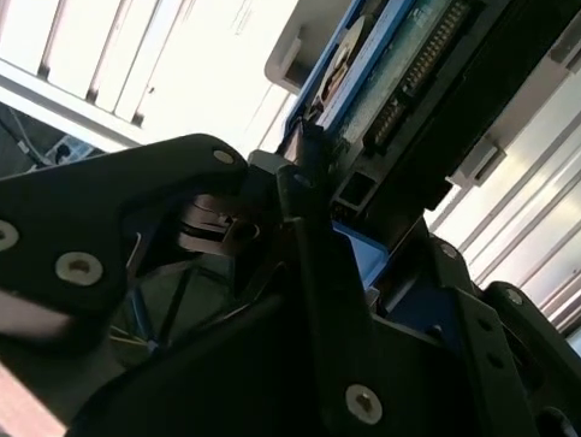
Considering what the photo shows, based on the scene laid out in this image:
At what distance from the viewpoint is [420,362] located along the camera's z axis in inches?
3.49

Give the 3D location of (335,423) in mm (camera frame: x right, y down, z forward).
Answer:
(6, 27, 64)

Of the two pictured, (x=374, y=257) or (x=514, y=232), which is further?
(x=514, y=232)

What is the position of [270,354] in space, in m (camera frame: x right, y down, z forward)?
(-0.003, 0.022, 0.078)

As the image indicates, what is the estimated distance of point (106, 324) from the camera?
72mm

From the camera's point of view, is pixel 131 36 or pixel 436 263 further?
pixel 131 36

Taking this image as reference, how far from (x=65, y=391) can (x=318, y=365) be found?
0.115 ft

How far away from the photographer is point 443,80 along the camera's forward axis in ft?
0.351

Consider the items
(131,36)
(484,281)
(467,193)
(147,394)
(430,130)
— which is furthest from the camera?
(484,281)

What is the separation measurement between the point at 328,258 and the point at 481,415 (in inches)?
1.51

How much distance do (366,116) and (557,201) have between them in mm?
378

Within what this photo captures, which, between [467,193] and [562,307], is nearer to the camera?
[467,193]

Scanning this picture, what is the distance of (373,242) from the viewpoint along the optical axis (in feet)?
0.410

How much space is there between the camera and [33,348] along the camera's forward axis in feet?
0.229

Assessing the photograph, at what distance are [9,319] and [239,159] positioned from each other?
62mm

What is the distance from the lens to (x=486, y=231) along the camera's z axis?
1.466 ft

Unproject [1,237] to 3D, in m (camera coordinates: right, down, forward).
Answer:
(-0.042, 0.003, 0.072)

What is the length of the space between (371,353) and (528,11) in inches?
3.06

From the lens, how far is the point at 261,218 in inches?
4.61

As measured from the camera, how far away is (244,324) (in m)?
0.081

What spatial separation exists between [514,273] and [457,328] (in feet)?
1.388

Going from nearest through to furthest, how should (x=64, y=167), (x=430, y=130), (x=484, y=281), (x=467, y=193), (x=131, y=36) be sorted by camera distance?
(x=64, y=167) → (x=430, y=130) → (x=131, y=36) → (x=467, y=193) → (x=484, y=281)

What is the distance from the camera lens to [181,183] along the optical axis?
0.329ft
